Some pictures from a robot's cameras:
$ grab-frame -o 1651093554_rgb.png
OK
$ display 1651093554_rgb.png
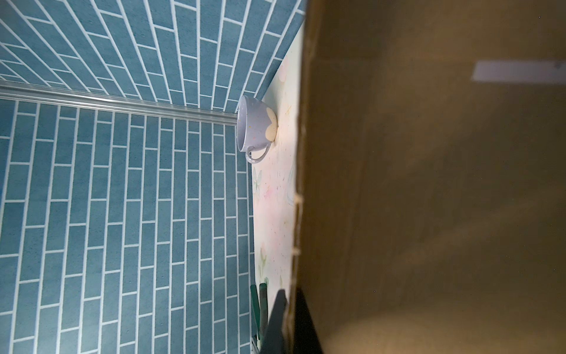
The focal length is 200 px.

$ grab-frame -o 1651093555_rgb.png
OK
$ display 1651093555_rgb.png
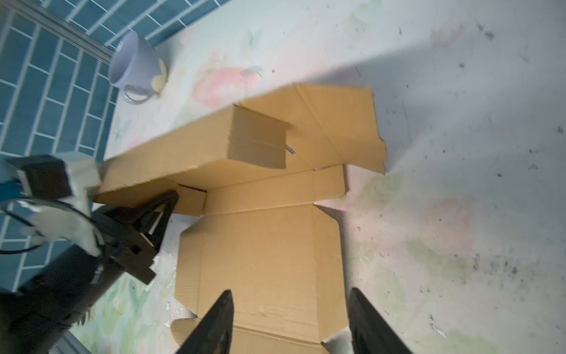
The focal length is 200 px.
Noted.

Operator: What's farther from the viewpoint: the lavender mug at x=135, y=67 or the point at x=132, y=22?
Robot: point at x=132, y=22
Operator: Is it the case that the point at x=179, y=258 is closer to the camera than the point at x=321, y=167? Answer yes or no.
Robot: No.
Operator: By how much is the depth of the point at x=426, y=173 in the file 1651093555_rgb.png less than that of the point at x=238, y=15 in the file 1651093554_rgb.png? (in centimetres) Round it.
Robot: 18
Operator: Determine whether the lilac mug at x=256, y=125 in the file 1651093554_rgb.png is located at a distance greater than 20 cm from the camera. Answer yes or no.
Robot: Yes.
